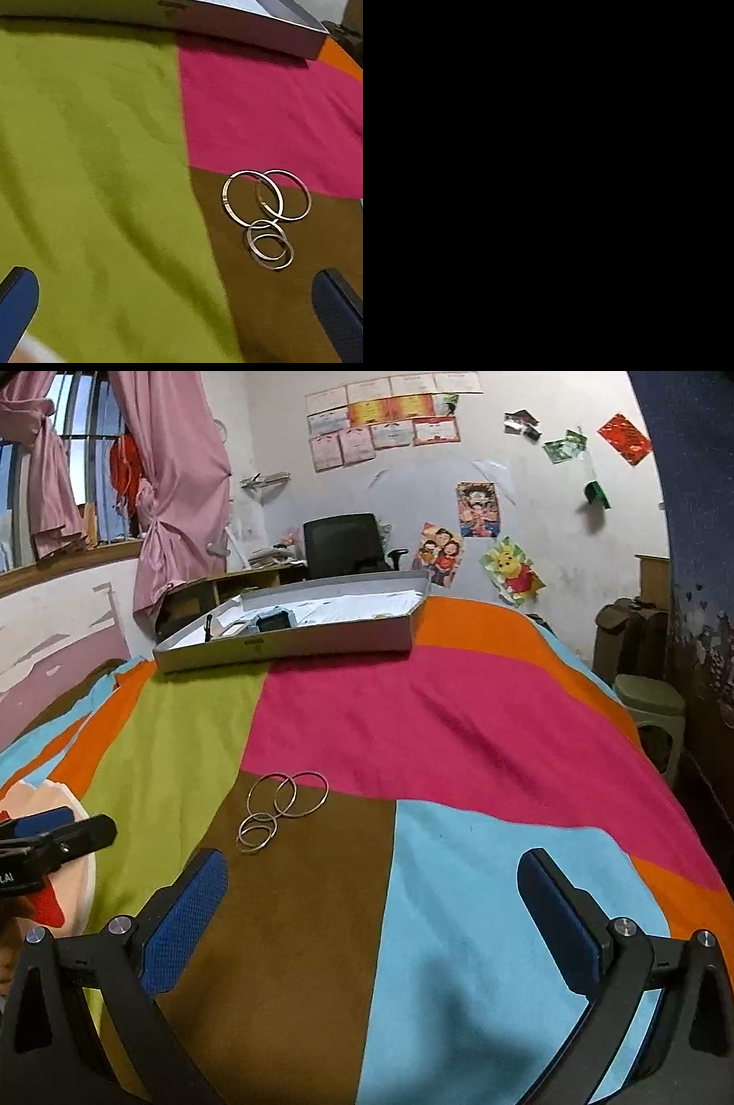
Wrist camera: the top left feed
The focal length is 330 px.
Question: In terms of depth, which comes first from the camera: the surface at x=356, y=200 or the surface at x=23, y=302? Tell me briefly.
Answer: That would be the surface at x=23, y=302.

Question: From the camera, how far is the surface at x=158, y=253? [cm] Tell me briefly.
Answer: Its depth is about 18.2 cm.

Question: Measured from the camera, is the surface at x=298, y=212 farther than the surface at x=223, y=288? Yes or no?
Answer: yes

